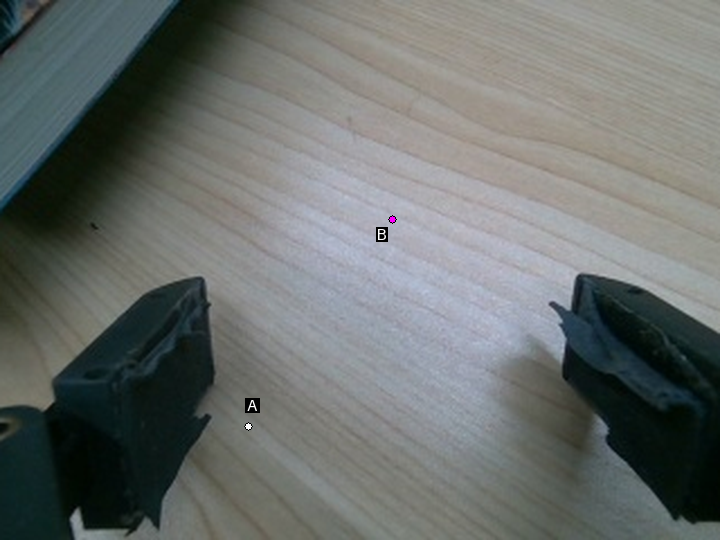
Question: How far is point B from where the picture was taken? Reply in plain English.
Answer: I'd estimate 0.123 m.

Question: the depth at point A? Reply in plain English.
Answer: The camera is 0.098 m from point A.

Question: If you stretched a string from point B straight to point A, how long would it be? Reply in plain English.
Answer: approx 0.059 m

